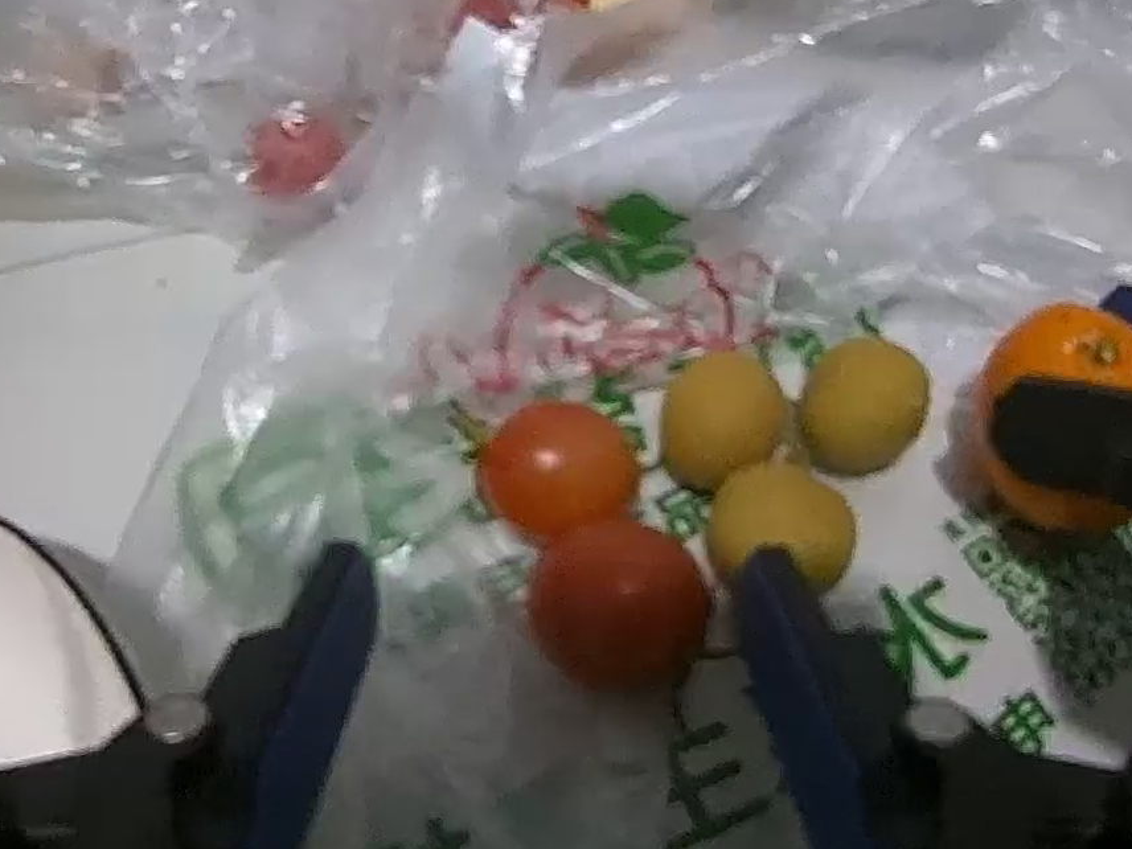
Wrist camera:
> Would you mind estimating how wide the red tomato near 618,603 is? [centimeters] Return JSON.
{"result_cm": 2.8}
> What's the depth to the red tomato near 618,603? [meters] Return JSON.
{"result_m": 0.117}
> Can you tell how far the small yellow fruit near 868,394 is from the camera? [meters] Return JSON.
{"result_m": 0.143}
